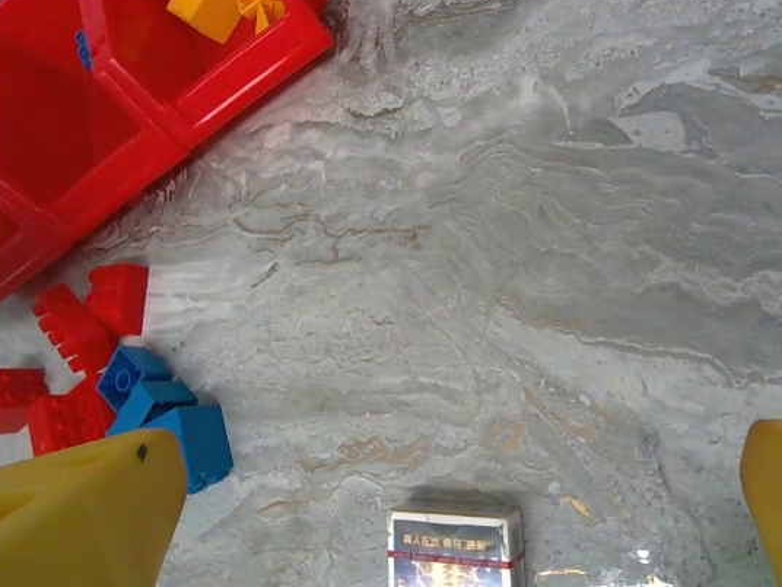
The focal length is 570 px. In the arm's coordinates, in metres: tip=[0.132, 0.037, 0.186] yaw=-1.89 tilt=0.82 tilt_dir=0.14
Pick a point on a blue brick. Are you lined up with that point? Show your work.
Blue brick: at (200, 432)
Where the gripper would land, going straight down: (634, 414)
Error right in the image ≈ -0.235 m
Error up in the image ≈ -0.009 m
Image right, in the arm's axes = (cos(yaw), sin(yaw)) = (cos(-1.89), sin(-1.89)) = (-0.314, -0.949)
Image up, in the arm's axes = (-sin(yaw), cos(yaw)) = (0.949, -0.314)
Move = error right × image right + error up × image up = -0.235 × (-0.314, -0.949) + (-0.009) × (0.949, -0.314) = (0.065, 0.226) m
New position = tip + move = (0.132, 0.037) + (0.065, 0.226) = (0.197, 0.263) m
Length of the move = √(0.065² + 0.226²) = 0.235 m
Lined up (within 0.02 m)? 0.235 ≥ 0.02, so no
